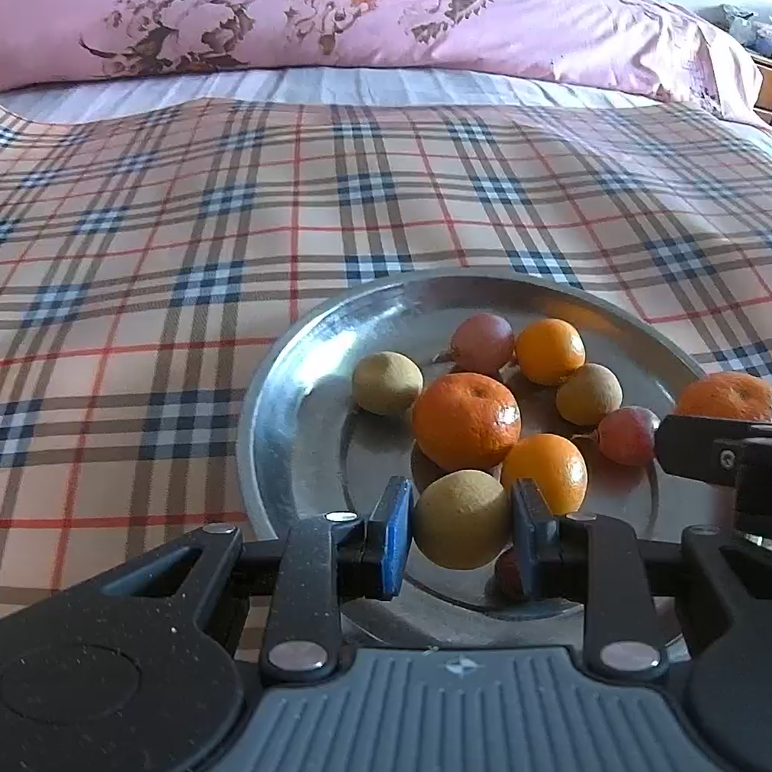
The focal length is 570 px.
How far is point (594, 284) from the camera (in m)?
0.347
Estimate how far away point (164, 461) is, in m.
0.210
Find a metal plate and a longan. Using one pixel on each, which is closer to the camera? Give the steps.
Metal plate: pixel (285, 421), depth ≈ 21.9 cm
Longan: pixel (461, 520), depth ≈ 13.1 cm
Depths: 13.1 < 21.9
Closer: longan
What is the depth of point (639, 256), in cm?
36.7
